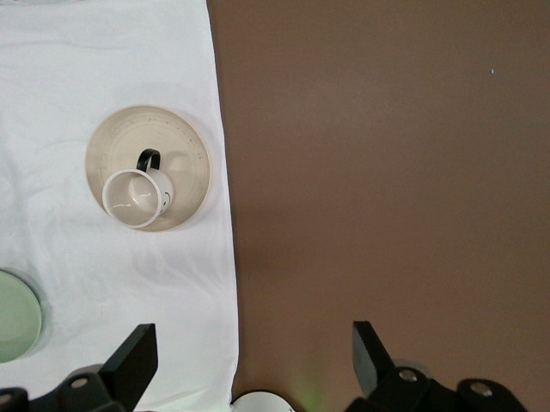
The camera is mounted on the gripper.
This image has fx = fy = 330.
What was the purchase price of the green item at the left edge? The price of the green item cannot be determined from the photo.
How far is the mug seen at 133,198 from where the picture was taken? 604 millimeters
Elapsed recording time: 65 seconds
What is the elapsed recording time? 65 seconds
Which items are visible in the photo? Mug, plates, white cloth, brown surface, black gripper
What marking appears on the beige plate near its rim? Small dark speckles
